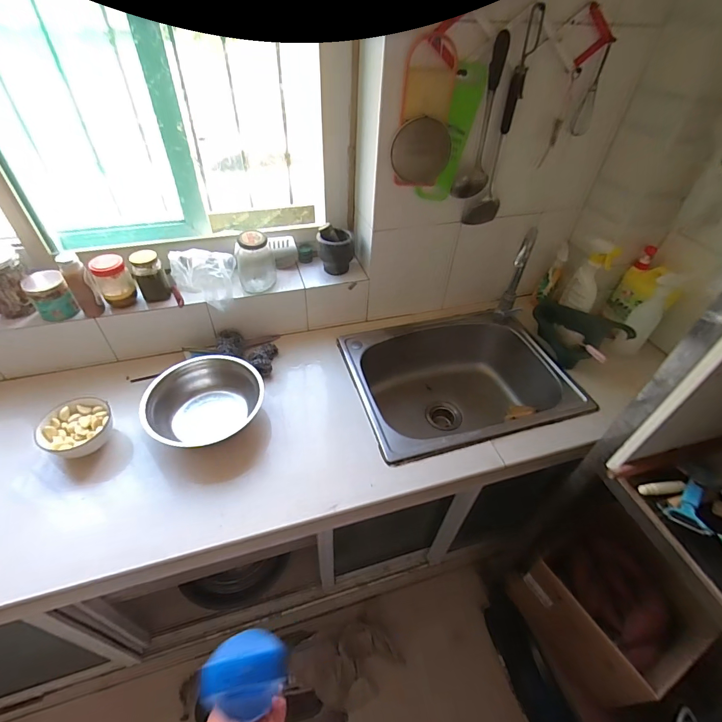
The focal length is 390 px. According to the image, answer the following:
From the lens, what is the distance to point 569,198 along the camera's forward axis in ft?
3.78

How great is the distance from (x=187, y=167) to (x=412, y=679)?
161.1 centimetres

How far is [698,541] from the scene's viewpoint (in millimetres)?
638

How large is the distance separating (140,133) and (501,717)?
2.23 m

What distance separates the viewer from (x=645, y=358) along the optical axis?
3.879 feet

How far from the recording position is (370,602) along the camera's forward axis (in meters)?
1.25

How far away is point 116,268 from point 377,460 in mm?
751

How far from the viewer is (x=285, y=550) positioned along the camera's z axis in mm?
1227

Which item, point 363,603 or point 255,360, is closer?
point 255,360

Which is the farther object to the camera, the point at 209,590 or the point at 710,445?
the point at 209,590

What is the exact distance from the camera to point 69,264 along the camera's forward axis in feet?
2.80

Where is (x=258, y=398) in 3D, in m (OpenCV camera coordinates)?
(-0.237, 0.087, 0.891)

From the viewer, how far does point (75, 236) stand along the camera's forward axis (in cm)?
101.1

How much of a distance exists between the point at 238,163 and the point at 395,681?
167.0 centimetres

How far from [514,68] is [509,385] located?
81.0 centimetres

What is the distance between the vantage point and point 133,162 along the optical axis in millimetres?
1053

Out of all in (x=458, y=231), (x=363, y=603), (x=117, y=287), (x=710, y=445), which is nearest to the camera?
(x=710, y=445)

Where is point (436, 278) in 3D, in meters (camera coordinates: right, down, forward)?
(0.231, -0.251, 1.179)

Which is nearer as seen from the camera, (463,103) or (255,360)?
(463,103)

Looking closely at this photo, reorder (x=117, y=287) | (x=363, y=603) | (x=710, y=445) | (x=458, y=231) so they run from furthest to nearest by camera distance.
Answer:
(x=363, y=603)
(x=458, y=231)
(x=117, y=287)
(x=710, y=445)

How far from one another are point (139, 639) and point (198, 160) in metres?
1.42

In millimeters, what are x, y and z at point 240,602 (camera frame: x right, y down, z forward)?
(-374, 748, 1199)

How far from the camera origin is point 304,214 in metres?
1.33
